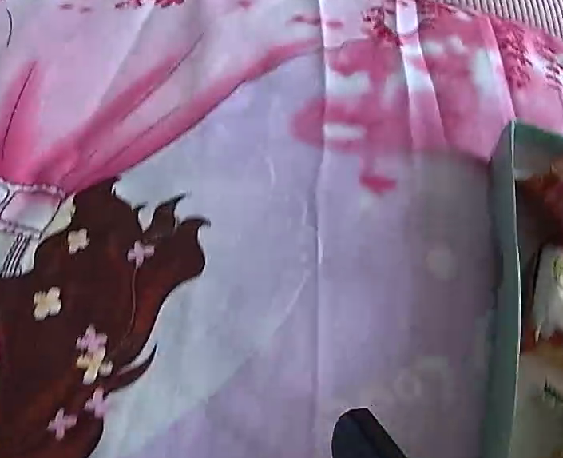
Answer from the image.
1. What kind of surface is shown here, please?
A pink and lilac printed cloth
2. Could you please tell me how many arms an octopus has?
An octopus has eight arms.
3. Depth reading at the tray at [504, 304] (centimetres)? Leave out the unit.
18.3
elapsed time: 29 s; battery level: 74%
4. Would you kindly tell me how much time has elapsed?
The elapsed time is 29 seconds.
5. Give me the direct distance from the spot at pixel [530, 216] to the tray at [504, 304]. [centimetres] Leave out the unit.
4.8
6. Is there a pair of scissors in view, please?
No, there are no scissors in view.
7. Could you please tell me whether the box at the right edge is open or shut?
The box is open at the top.
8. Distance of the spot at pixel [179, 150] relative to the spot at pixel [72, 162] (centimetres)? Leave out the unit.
5.1
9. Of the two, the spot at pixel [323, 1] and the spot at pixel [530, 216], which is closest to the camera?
spot at pixel [530, 216]
